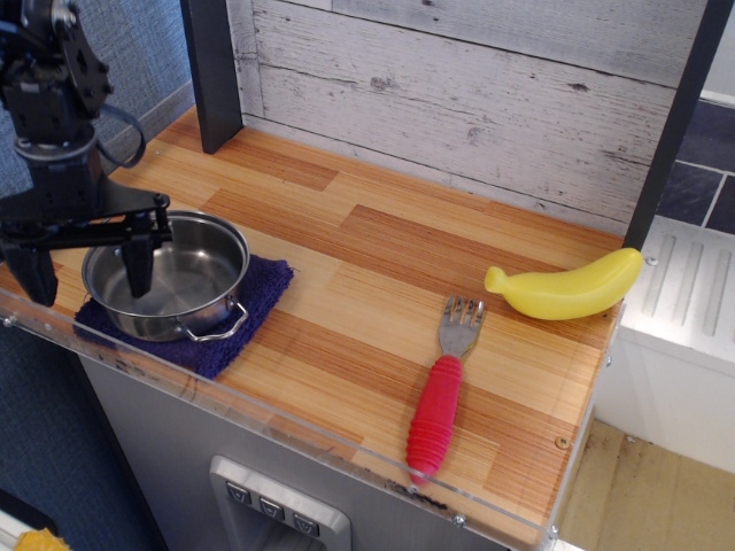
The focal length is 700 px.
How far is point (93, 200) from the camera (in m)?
0.376
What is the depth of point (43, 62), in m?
0.342
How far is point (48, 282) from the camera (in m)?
0.420
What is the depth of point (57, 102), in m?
0.332
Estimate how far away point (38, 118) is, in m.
0.338
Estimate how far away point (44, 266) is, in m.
0.413
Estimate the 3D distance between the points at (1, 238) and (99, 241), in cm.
5.2
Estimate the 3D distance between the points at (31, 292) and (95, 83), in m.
0.133
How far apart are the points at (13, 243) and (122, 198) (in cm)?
6.3
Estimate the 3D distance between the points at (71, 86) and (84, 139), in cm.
2.7
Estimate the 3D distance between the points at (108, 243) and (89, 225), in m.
0.015
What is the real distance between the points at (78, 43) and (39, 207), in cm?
10.2
